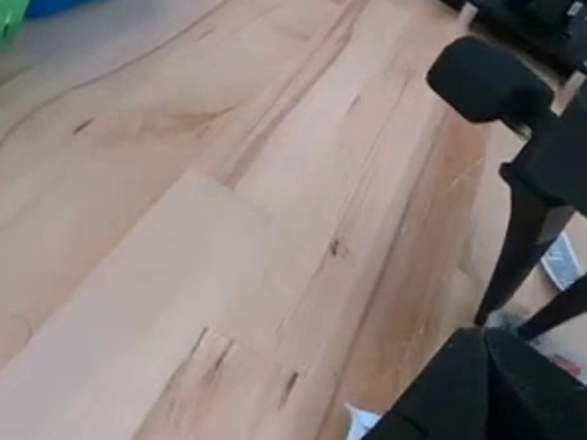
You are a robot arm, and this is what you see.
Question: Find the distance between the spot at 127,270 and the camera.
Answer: 9.9 in

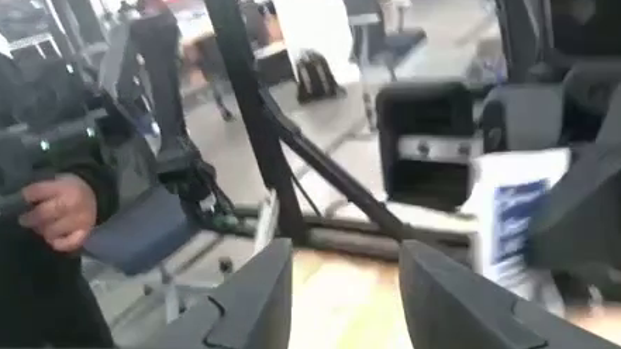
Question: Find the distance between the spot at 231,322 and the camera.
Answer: 2.6 in

